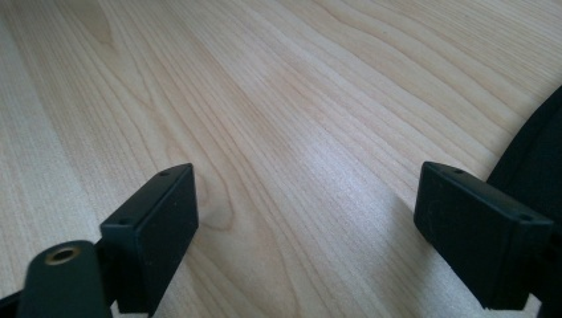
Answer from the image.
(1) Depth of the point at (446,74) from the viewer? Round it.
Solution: Looks like 0.14 m.
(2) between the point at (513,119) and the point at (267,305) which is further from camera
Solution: The point at (513,119) is the farther one.
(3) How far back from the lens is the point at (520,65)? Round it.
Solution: 0.14 m or so.
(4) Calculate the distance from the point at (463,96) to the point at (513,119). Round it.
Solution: About 0.02 m, straight-line.
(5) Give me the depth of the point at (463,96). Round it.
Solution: Somewhere near 0.13 m.
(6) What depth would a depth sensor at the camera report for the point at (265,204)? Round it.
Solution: Close to 0.11 m.
